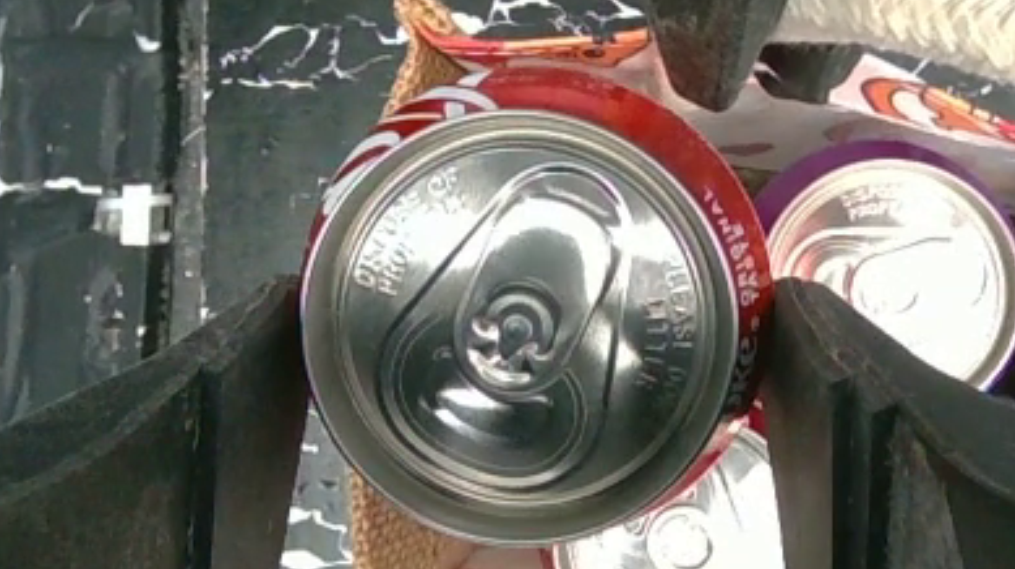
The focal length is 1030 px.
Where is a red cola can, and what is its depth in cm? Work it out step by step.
Position in the image: (536, 283)
Endpoints: (536, 66), (536, 544)
Span in the image = 544 − 66 = 478 px
Physical span ≈ 6.0 cm
Depth = focal length × physical span ÷ span in the image = 1030 × 6.0 ÷ 478 = 12.9 cm
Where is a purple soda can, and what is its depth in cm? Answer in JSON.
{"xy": [878, 223], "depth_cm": 20.9}
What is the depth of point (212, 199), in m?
0.347
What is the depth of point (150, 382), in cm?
9.9
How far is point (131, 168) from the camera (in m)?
0.354
